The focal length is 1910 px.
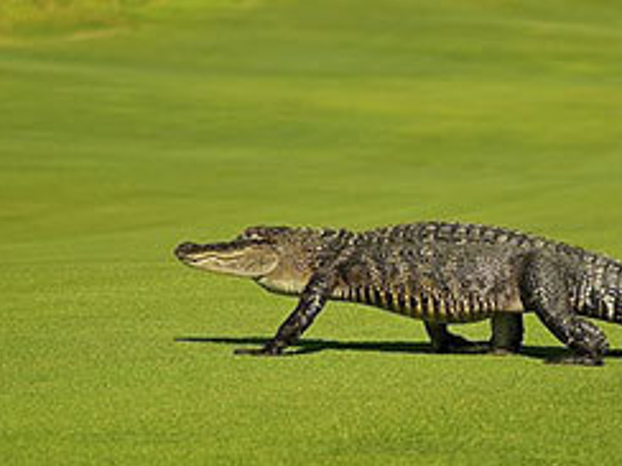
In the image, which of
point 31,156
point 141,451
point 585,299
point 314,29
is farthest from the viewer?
point 314,29

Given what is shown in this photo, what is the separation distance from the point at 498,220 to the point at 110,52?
2793 centimetres

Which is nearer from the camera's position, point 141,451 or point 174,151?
point 141,451

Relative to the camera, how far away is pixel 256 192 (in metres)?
20.3

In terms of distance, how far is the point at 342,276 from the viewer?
964 centimetres

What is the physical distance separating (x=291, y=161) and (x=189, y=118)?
5.70 meters

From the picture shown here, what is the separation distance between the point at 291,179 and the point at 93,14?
31.7 m

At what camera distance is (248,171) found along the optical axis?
22674mm

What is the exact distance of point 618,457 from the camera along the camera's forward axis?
6.88m

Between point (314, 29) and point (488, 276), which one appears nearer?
point (488, 276)

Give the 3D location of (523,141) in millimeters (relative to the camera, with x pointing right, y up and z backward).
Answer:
(2999, 1294, -26731)

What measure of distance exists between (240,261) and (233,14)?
45707mm

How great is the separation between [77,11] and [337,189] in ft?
110

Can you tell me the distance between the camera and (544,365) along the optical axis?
938 cm

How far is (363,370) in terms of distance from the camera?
9.11 meters

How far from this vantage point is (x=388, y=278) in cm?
949

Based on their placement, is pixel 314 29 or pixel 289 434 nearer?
pixel 289 434

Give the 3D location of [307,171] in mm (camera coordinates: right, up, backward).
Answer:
(-43, 735, -22924)

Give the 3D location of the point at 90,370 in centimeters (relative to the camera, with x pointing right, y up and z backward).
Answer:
(-102, -64, -899)

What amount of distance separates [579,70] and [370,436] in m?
35.8

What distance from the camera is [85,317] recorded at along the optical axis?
11227 millimetres

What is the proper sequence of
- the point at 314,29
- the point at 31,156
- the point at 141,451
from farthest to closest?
the point at 314,29
the point at 31,156
the point at 141,451

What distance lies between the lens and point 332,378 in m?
8.85
